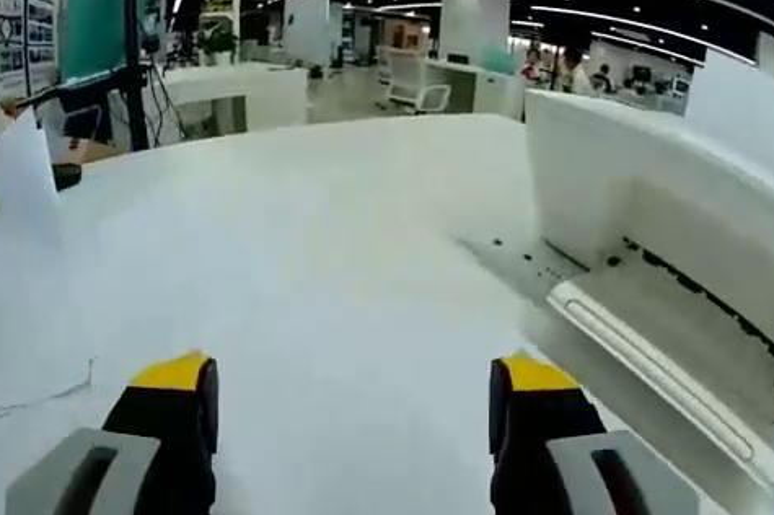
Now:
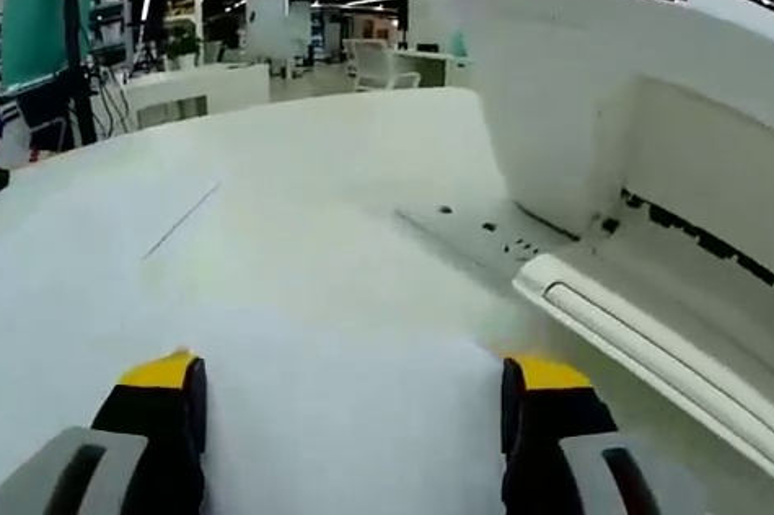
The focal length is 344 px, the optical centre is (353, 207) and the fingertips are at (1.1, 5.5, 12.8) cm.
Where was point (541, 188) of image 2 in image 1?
[566, 231]
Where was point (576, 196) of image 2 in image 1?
[590, 241]
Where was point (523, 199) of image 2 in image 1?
[551, 239]
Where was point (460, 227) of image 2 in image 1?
[508, 256]
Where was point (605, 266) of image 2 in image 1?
[607, 291]
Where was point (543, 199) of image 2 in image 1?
[566, 241]
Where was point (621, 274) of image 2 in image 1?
[619, 298]
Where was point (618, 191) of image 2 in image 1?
[621, 238]
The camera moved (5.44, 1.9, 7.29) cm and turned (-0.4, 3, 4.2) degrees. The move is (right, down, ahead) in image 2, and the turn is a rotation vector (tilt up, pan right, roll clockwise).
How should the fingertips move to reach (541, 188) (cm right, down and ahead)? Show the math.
In image 1: (566, 231)
Lens distortion: too large to triangulate
Depth ~ 19.9 cm
Right of the camera ~ 12.2 cm
Down from the camera ~ -1.2 cm
Offset = (right, down, depth) - fingertips = (12.2, -1.2, 19.9) - (1.1, 5.5, 12.8) = (11.1, -6.7, 7.1) cm
Would the fingertips close on that exact spot? no
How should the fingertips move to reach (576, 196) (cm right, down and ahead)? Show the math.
In image 1: (590, 241)
Lens distortion: too large to triangulate
Depth ~ 17.6 cm
Right of the camera ~ 13.4 cm
Down from the camera ~ -0.6 cm
Offset = (right, down, depth) - fingertips = (13.4, -0.6, 17.6) - (1.1, 5.5, 12.8) = (12.3, -6.1, 4.8) cm
Would the fingertips close on that exact spot? no
